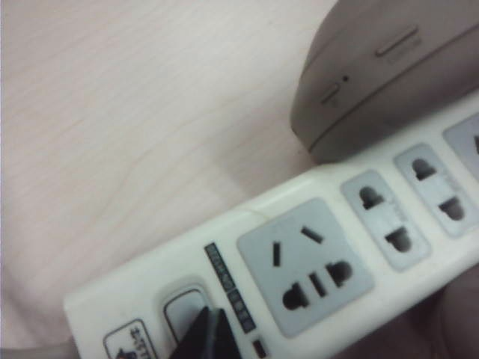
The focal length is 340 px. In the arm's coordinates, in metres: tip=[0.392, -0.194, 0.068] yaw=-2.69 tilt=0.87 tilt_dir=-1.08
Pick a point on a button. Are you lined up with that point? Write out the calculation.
Button: at (183, 308)
Where the gripper would land, going straight down: (214, 316)
Offset right in the image: about -0.009 m
Offset up in the image: about 0.001 m
Image right, in the arm's axes = (cos(yaw), sin(yaw)) = (cos(-2.69), sin(-2.69)) = (-0.900, -0.436)
Image up, in the arm's axes = (-sin(yaw), cos(yaw)) = (0.436, -0.900)
Move = offset right * image right + offset up * image up = -0.009 * (-0.900, -0.436) + 0.001 * (0.436, -0.900) = (0.009, 0.003) m
New position = tip + move = (0.392, -0.194) + (0.009, 0.003) = (0.401, -0.191) m
Distance to move = sqrt(0.009^2 + 0.003^2) = 0.009 m
Lined up (within 0.02 m)? 0.009 < 0.02, so yes
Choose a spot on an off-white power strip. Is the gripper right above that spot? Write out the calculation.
Off-white power strip: at (319, 259)
Where the gripper would land, going straight down: (214, 316)
Offset right in the image: about 0.032 m
Offset up in the image: about 0.017 m
Image right, in the arm's axes = (cos(yaw), sin(yaw)) = (cos(-2.69), sin(-2.69)) = (-0.900, -0.436)
Image up, in the arm's axes = (-sin(yaw), cos(yaw)) = (0.436, -0.900)
Move = offset right * image right + offset up * image up = 0.032 * (-0.900, -0.436) + 0.017 * (0.436, -0.900) = (-0.021, -0.029) m
New position = tip + move = (0.392, -0.194) + (-0.021, -0.029) = (0.371, -0.223) m
Distance to move = sqrt((-0.021)^2 + (-0.029)^2) = 0.036 m
Lined up (within 0.02 m)? 0.036 >= 0.02, so no
